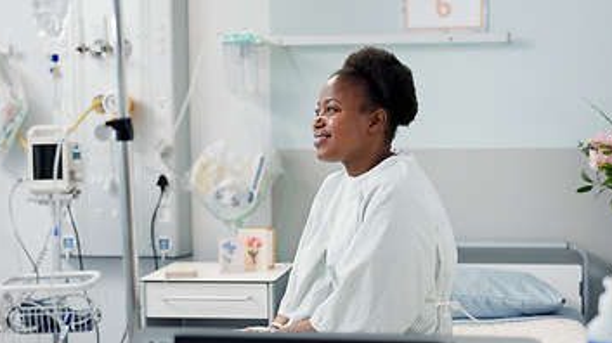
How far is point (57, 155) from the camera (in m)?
3.22
